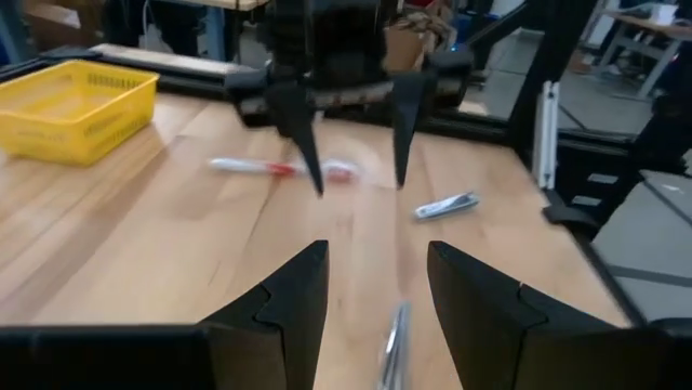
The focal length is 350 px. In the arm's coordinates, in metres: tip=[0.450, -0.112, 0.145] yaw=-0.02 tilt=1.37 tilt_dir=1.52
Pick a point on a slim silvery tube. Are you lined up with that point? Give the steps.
Slim silvery tube: at (391, 346)
Spot straight below the gripper: below the image
Error right in the image ≈ 0.045 m
Error up in the image ≈ 0.073 m
Image right, in the arm's axes = (cos(yaw), sin(yaw)) = (cos(-0.02), sin(-0.02)) = (1.000, -0.020)
Image up, in the arm's axes = (-sin(yaw), cos(yaw)) = (0.020, 1.000)
Move = error right · image right + error up · image up = 0.045 · (1.000, -0.020) + 0.073 · (0.020, 1.000) = (0.046, 0.072) m
New position = tip + move = (0.450, -0.112) + (0.046, 0.072) = (0.496, -0.040) m
Distance to move = √(0.046² + 0.072²) = 0.085 m
Lined up (within 0.02 m)? 0.085 ≥ 0.02, so no
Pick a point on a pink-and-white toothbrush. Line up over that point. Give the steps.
Pink-and-white toothbrush: at (283, 168)
Spot straight below the gripper: below the image
Error right in the image ≈ -0.066 m
Error up in the image ≈ 0.275 m
Image right, in the arm's axes = (cos(yaw), sin(yaw)) = (cos(-0.02), sin(-0.02)) = (1.000, -0.020)
Image up, in the arm's axes = (-sin(yaw), cos(yaw)) = (0.020, 1.000)
Move = error right · image right + error up · image up = -0.066 · (1.000, -0.020) + 0.275 · (0.020, 1.000) = (-0.061, 0.276) m
New position = tip + move = (0.450, -0.112) + (-0.061, 0.276) = (0.389, 0.164) m
Distance to move = √((-0.061)² + 0.276²) = 0.283 m
Lined up before the move (within 0.02 m)? 0.283 ≥ 0.02, so no
